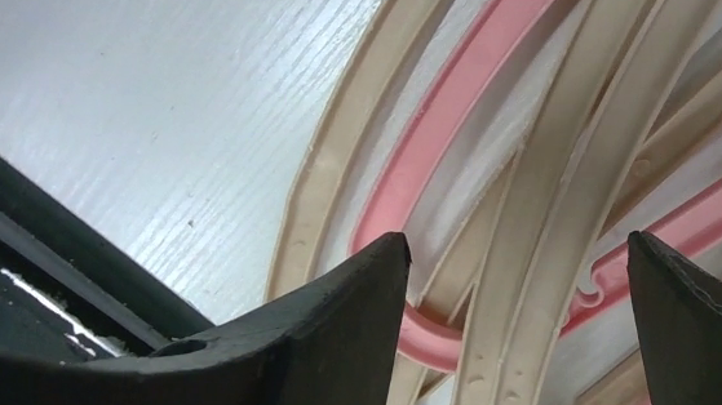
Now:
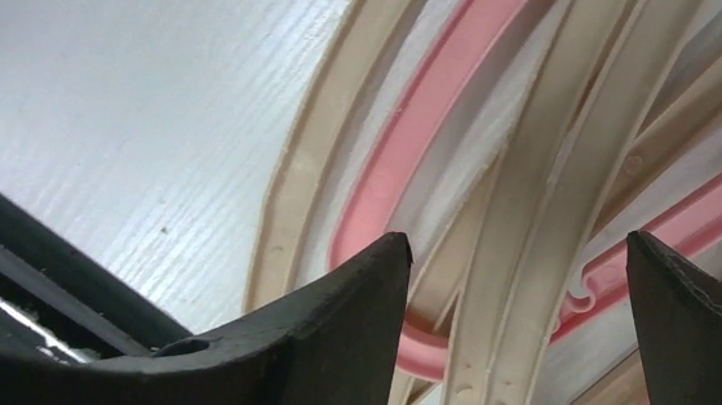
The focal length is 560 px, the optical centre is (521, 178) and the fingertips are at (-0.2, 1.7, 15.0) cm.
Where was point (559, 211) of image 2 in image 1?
[572, 210]
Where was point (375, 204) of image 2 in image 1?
[395, 200]
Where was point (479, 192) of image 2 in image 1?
[495, 191]
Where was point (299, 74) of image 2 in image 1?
[325, 76]
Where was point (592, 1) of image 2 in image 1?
[606, 11]
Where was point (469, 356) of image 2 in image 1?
[481, 348]
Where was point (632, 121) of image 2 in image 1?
[642, 125]
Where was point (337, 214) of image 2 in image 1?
[359, 210]
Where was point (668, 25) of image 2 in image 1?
[678, 34]
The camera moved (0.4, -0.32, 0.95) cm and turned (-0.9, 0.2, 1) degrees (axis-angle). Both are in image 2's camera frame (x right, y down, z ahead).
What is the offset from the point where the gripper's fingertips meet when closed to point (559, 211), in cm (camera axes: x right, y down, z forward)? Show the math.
In image 1: (572, 210)
Lens distortion: small
With the camera's turn undone = (572, 210) rotated by (0.9, -0.2, -1) degrees = (570, 200)
Disparity in x = 570 - 559 = 11 px
Pixels from centre = 570 - 521 = 49 px
Depth = (focal length * move right - pixels from centre * move ahead) / disparity = (560 * 0.4 - 49 * 0.95) / 11 = (224 - 46.55) / 11 = 177.45 / 11 = 16.1 cm
Right of the camera = (x - centre x) * depth / focal length = (559 - 521) * 16.1 / 560 = 1.1 cm
Down from the camera = (y - centre y) * depth / focal length = (211 - 178) * 16.1 / 560 = 0.9 cm
Offset = (right, down, depth) - fingertips = (1.1, 0.9, 16.1) - (-0.2, 1.7, 15.0) = (1.3, -0.8, 1.1) cm
Would the fingertips close on that exact spot? maybe
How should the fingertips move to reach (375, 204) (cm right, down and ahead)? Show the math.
In image 1: (395, 200)
Lens distortion: small
With the camera's turn undone = (395, 200) rotated by (0.9, -0.2, -1) degrees = (393, 193)
Disparity in x = 393 - 375 = 18 px
Pixels from centre = 393 - 521 = -128 px
Depth = (focal length * move right - pixels from centre * move ahead) / disparity = (560 * 0.4 - (-128) * 0.95) / 18 = (224 - (-121.6)) / 18 = 345.6 / 18 = 19.2 cm
Right of the camera = (x - centre x) * depth / focal length = (375 - 521) * 19.2 / 560 = -5.0 cm
Down from the camera = (y - centre y) * depth / focal length = (204 - 178) * 19.2 / 560 = 0.9 cm
Offset = (right, down, depth) - fingertips = (-5.0, 0.9, 19.2) - (-0.2, 1.7, 15.0) = (-4.8, -0.8, 4.2) cm
Would the fingertips close on that exact spot? no
